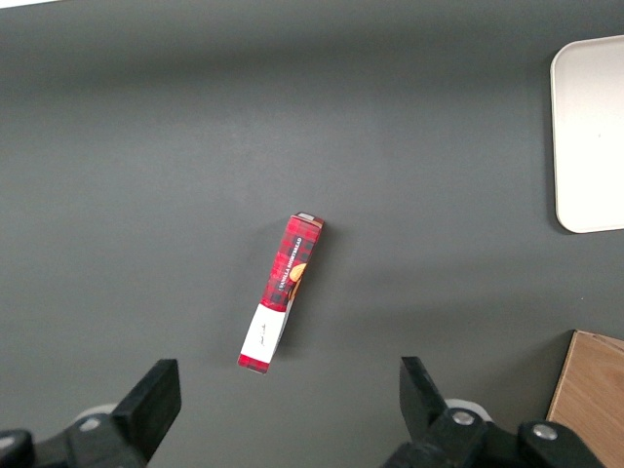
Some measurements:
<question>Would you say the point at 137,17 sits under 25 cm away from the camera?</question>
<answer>nope</answer>
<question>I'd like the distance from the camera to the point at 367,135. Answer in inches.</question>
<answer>21.1</answer>
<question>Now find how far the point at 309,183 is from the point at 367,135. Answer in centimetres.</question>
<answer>10.7</answer>
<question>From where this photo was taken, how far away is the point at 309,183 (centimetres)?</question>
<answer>54.6</answer>
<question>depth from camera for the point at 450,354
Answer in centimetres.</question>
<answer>57.0</answer>
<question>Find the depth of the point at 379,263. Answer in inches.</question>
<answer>21.9</answer>
